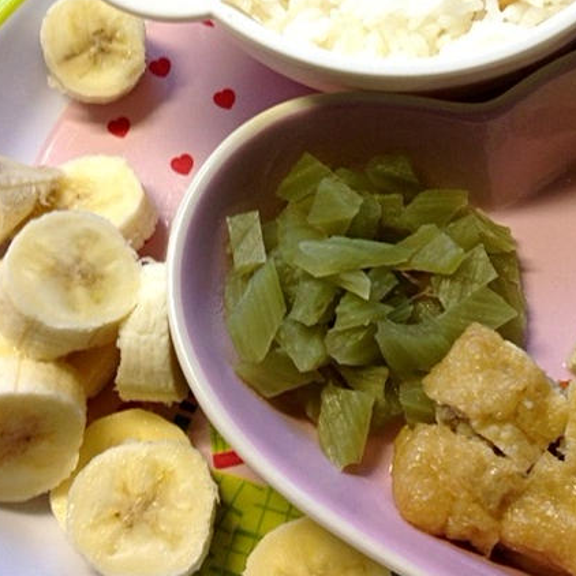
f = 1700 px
d(the golden fried tofu at pixel column 498, row 395, the spot at pixel column 260, row 37) = 8.1cm
the spot at pixel column 474, row 145 ↔ the banana slice at pixel column 64, row 284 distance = 8.8cm
range to the banana slice at pixel column 64, row 284 = 33.9cm
